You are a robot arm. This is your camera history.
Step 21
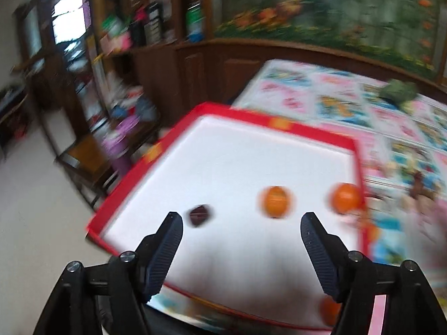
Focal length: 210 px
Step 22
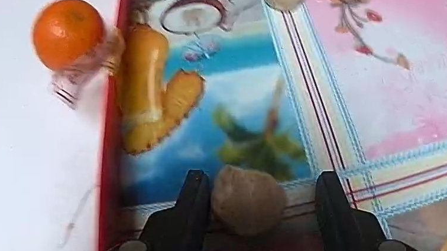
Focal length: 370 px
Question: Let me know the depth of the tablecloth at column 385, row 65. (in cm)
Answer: 16.7 centimetres

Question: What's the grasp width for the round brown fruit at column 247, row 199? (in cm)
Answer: 2.5 centimetres

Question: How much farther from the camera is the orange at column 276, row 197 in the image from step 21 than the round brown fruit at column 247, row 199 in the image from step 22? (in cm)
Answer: 8.2 centimetres

